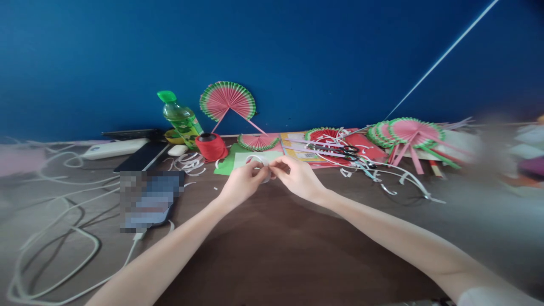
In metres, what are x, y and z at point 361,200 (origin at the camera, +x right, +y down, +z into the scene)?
(0.207, 0.134, 0.298)

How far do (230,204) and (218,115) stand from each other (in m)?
0.326

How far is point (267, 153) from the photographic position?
0.403 metres

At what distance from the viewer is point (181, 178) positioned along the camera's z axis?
13.23 inches

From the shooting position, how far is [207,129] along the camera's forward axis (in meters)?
0.868

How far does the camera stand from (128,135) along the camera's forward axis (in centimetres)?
41.2

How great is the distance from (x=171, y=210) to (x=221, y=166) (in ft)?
0.517

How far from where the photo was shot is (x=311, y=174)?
226 millimetres

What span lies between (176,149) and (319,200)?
414mm

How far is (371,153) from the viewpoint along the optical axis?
39.1 centimetres

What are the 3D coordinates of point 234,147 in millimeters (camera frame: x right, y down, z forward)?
(-106, -30, 435)

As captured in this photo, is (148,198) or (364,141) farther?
(364,141)

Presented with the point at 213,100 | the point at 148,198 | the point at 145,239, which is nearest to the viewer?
the point at 145,239

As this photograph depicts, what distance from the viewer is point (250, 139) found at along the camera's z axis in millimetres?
447

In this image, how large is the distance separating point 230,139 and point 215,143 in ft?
0.379

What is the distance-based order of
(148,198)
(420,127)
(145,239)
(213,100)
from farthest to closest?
(420,127)
(213,100)
(148,198)
(145,239)

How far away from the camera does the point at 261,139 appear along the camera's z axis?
44.5 centimetres

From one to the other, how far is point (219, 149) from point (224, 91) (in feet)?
0.639

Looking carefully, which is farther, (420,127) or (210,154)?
(420,127)

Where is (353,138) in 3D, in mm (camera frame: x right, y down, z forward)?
(283, -72, 446)

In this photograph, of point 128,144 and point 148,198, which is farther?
point 128,144

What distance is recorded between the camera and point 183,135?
362mm

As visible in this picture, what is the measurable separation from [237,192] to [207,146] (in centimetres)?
19.0
